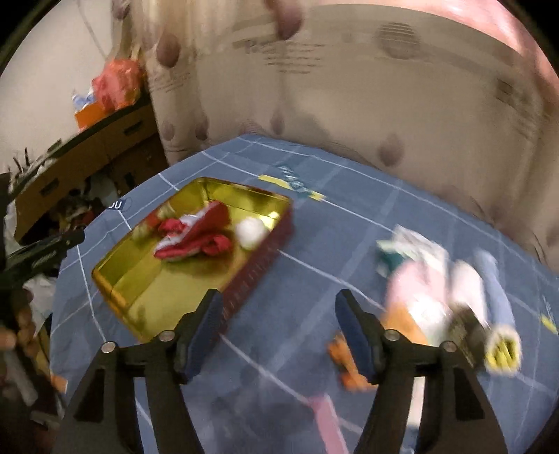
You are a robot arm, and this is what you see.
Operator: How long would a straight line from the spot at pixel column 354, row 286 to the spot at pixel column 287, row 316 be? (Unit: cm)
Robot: Approx. 8.3 cm
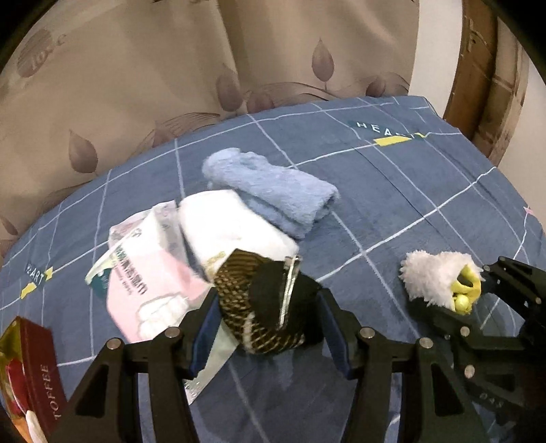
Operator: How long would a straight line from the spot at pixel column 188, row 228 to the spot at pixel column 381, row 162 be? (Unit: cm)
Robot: Approx. 22.9 cm
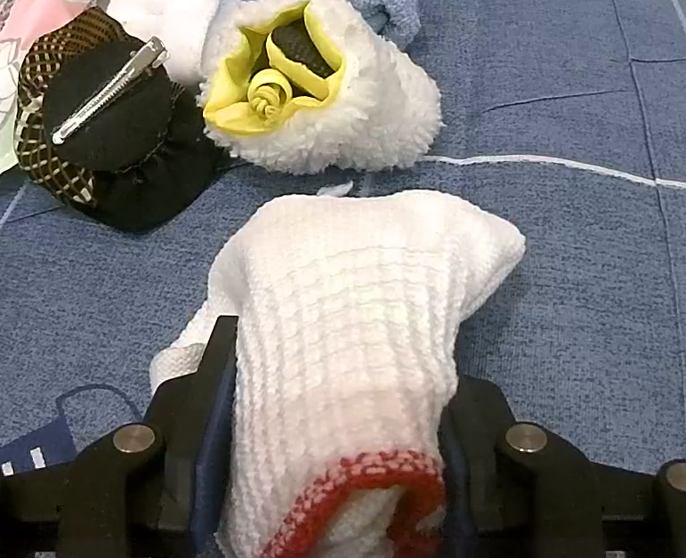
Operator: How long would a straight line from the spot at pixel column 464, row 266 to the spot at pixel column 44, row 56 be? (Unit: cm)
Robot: Approx. 14.8 cm
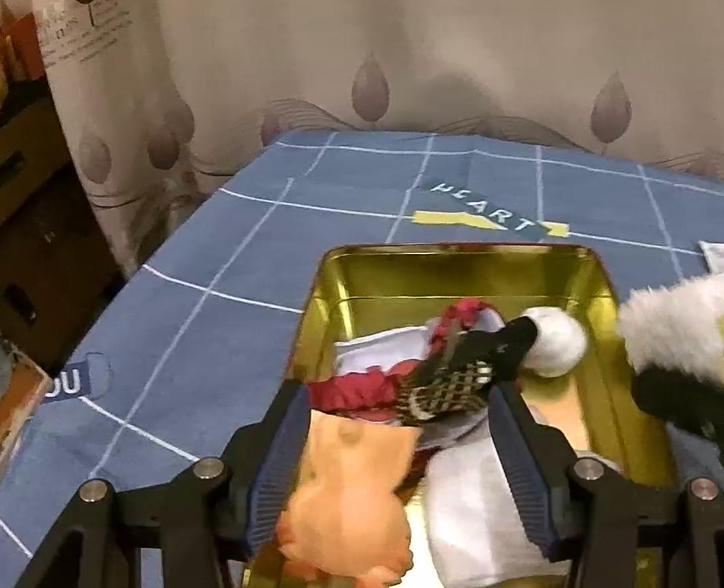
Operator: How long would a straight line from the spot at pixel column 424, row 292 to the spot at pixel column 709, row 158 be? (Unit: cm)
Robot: Approx. 42.0 cm
